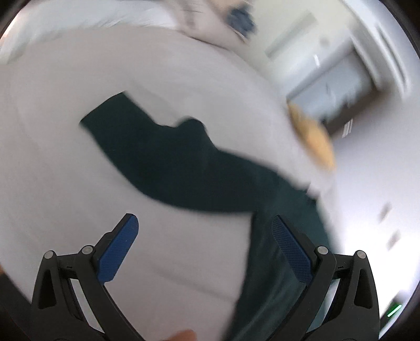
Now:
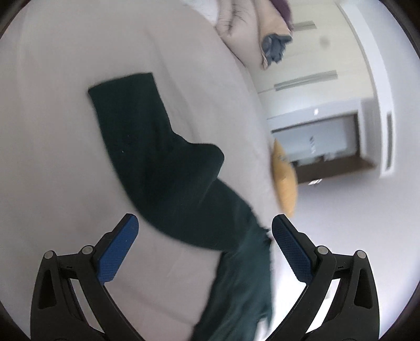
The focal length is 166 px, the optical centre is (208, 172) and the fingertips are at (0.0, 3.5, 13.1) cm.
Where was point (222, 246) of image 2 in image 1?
[250, 210]
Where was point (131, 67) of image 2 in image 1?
[109, 94]
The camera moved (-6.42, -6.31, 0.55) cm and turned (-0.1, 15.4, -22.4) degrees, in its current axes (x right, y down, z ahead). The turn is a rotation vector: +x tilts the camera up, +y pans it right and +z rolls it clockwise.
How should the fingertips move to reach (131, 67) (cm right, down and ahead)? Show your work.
Same point in image 1: (109, 94)
Lens distortion: too large to triangulate
Depth ~ 18.8 cm
Right of the camera ~ -11.3 cm
Down from the camera ~ -15.3 cm
From the fingertips = (right, down, depth) - fingertips = (-11.3, -15.3, 18.8) - (0.0, 3.5, 13.1) = (-11.3, -18.8, 5.7) cm
Is that point where the fingertips would close? no
